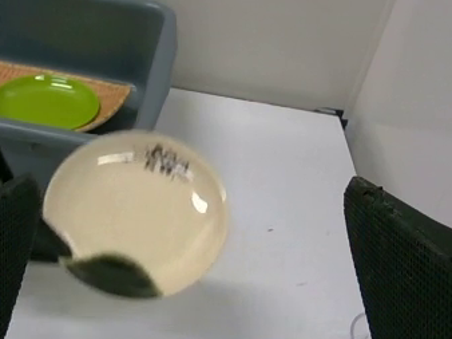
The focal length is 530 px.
Is the plate at pixel <135, 197> more or less of a hazard to an arm working on the left side of the view than to one on the right? -> more
Does a rightward nudge carry the dark grey bin at pixel <96, 35> away from the centre or toward the centre of the image? -> toward the centre
A crop window starts centred on the image; to bring it closer to the plate at pixel <135, 197>, should it slide right or left? -> left
